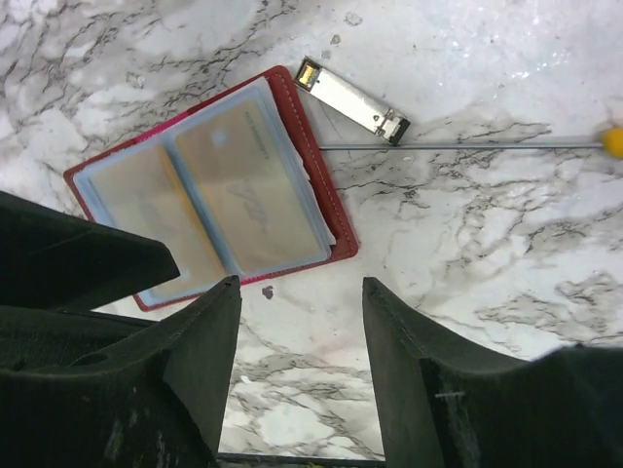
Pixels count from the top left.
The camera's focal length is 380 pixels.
5 cm forward along the gripper axis — would that still leave it short of the tan card located at [143, 197]? Answer yes or no.

yes

Relative to the gripper, how far over to the left or right is the tan card located at [143, 197], in centimetres? Round it.

left by 9 cm

